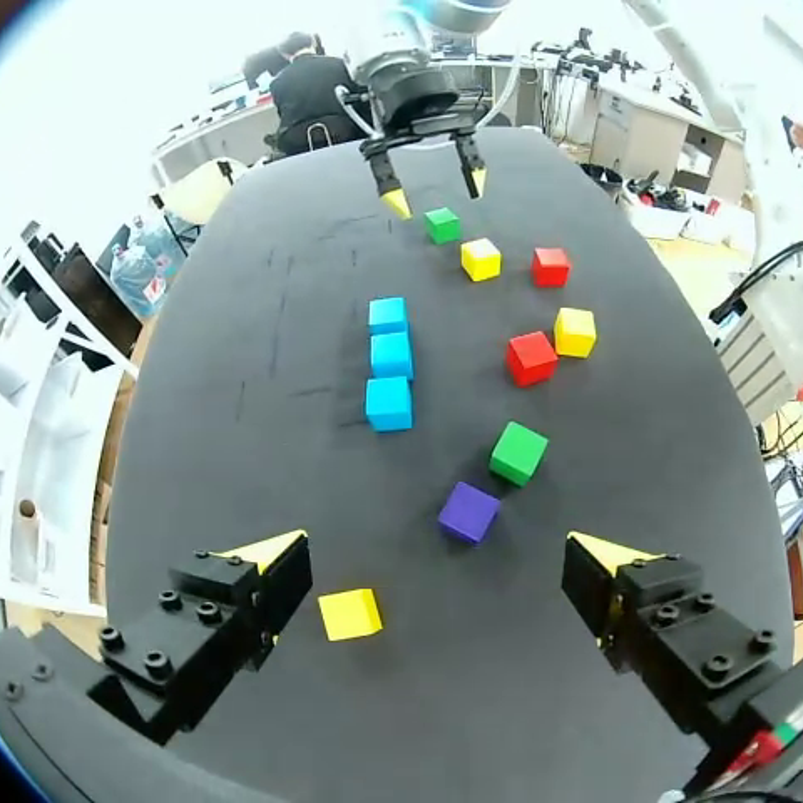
Query: Can you see whether the yellow cube at pixel <350, 614> or the blue cube at pixel <388, 402> is farther from the camera? Answer in a sentence.
Result: The blue cube is further away.
Query: Measured side to side, is the purple cube at pixel <470, 511> larger than 5.4 cm? (yes/no)
Result: No
Query: Estimate the green cube at pixel <517, 450>'s real width, not how big it looks in the image. Answer in a sentence.
Result: I'd estimate 3.1 cm.
Query: Depth-wise, which is further back, the purple cube at pixel <470, 511> or the red cube at pixel <529, 358>? Answer in a sentence.
Result: I think the red cube.
Query: Determine whether the blue cube at pixel <388, 402> is narrower than 5.1 cm. (yes/no)
Result: Yes
Query: Tell me how far into the scene the green cube at pixel <517, 450> sits, measured from the camera. Answer in a sentence.
Result: It's about 23.1 cm away.
